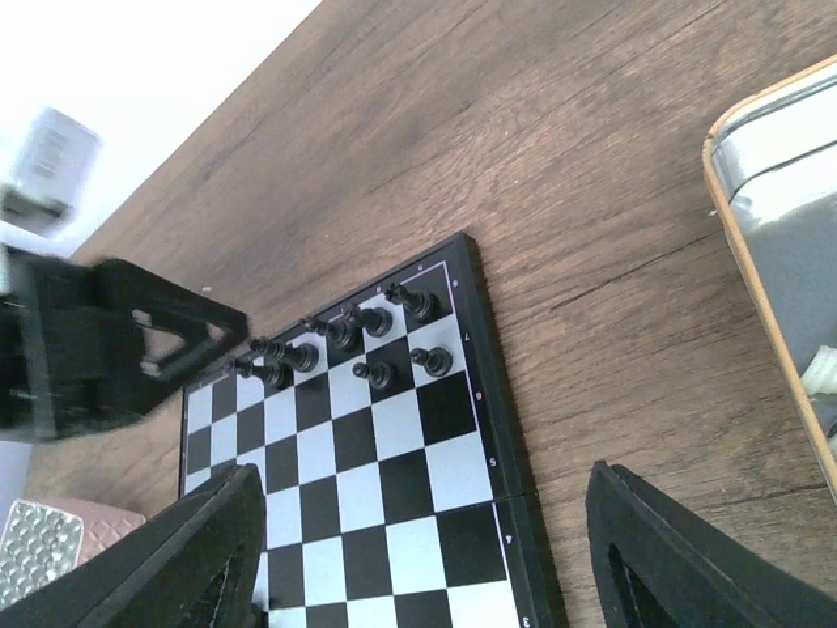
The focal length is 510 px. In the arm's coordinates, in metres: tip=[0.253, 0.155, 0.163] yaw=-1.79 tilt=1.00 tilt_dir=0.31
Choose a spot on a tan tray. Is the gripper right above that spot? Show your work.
Tan tray: pixel (772, 149)
Going straight down, the gripper lands at: (654, 507)
Offset right in the picture ≈ 0.069 m
Offset up in the picture ≈ 0.126 m
Picture right, in the arm's axes = (cos(yaw), sin(yaw)) = (cos(-1.79), sin(-1.79)) = (-0.217, -0.976)
Picture up, in the arm's axes = (-sin(yaw), cos(yaw)) = (0.976, -0.217)
Move = offset right × picture right + offset up × picture up = 0.069 × (-0.217, -0.976) + 0.126 × (0.976, -0.217) = (0.108, -0.095) m
Goal = tip + move = (0.253, 0.155) + (0.108, -0.095) = (0.361, 0.060) m
Distance to move = √(0.108² + (-0.095)²) = 0.144 m
Lined up (within 0.02 m)? 0.144 ≥ 0.02, so no
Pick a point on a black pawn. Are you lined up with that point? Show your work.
Black pawn: pixel (437, 360)
Going straight down, the gripper lands at: (654, 507)
Offset right in the picture ≈ -0.086 m
Offset up in the picture ≈ 0.070 m
Picture right, in the arm's axes = (cos(yaw), sin(yaw)) = (cos(-1.79), sin(-1.79)) = (-0.217, -0.976)
Picture up, in the arm's axes = (-sin(yaw), cos(yaw)) = (0.976, -0.217)
Move = offset right × picture right + offset up × picture up = -0.086 × (-0.217, -0.976) + 0.070 × (0.976, -0.217) = (0.087, 0.069) m
Goal = tip + move = (0.253, 0.155) + (0.087, 0.069) = (0.340, 0.224) m
Distance to move = √(0.087² + 0.069²) = 0.111 m
Lined up (within 0.02 m)? 0.111 ≥ 0.02, so no
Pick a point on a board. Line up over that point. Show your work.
Board: pixel (406, 522)
Going straight down, the gripper lands at: (654, 507)
Offset right in the picture ≈ -0.114 m
Offset up in the picture ≈ -0.007 m
Picture right, in the arm's axes = (cos(yaw), sin(yaw)) = (cos(-1.79), sin(-1.79)) = (-0.217, -0.976)
Picture up, in the arm's axes = (-sin(yaw), cos(yaw)) = (0.976, -0.217)
Move = offset right × picture right + offset up × picture up = -0.114 × (-0.217, -0.976) + (-0.007) × (0.976, -0.217) = (0.018, 0.113) m
Goal = tip + move = (0.253, 0.155) + (0.018, 0.113) = (0.271, 0.268) m
Distance to move = √(0.018² + 0.113²) = 0.114 m
Already lined up (within 0.02 m)? 0.114 ≥ 0.02, so no
